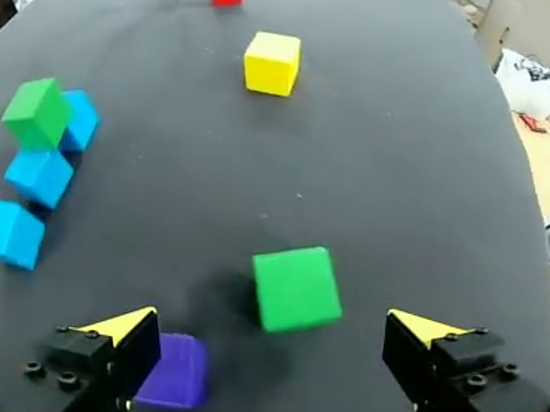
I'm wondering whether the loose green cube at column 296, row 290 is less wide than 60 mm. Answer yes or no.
yes
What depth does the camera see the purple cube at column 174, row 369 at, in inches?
4.1
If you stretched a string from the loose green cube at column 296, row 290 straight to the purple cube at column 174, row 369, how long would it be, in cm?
5.7
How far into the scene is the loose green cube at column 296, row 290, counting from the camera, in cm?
11.9
